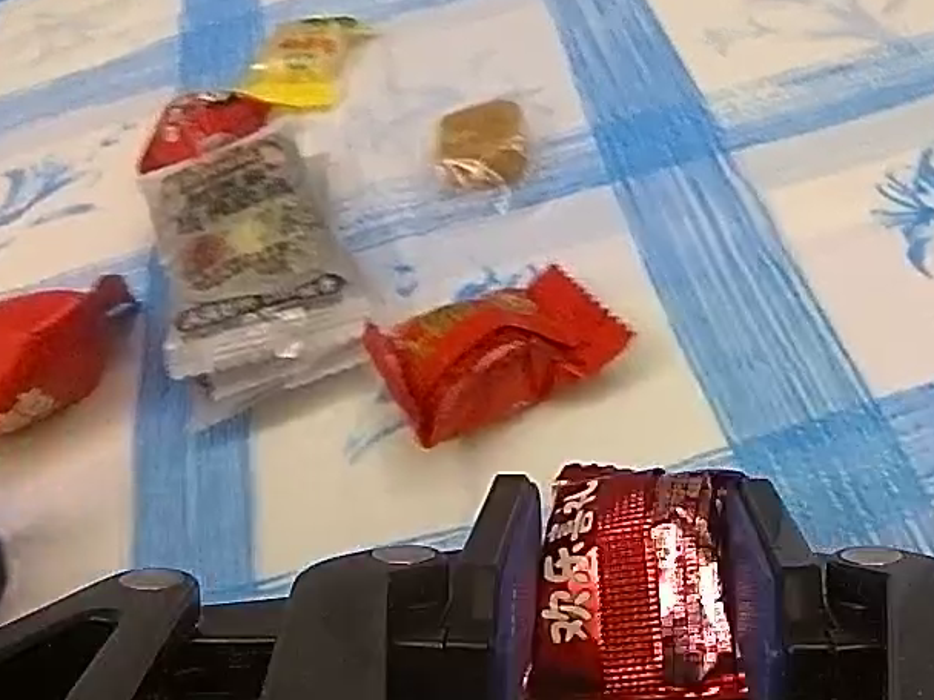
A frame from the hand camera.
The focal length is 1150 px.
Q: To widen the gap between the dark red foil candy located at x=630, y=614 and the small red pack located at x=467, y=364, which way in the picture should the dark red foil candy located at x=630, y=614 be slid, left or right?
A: right
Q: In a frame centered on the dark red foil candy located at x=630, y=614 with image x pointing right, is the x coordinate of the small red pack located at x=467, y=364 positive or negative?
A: negative
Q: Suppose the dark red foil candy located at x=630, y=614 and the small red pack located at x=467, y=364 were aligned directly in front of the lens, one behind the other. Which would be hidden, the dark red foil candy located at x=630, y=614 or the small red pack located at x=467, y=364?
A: the small red pack
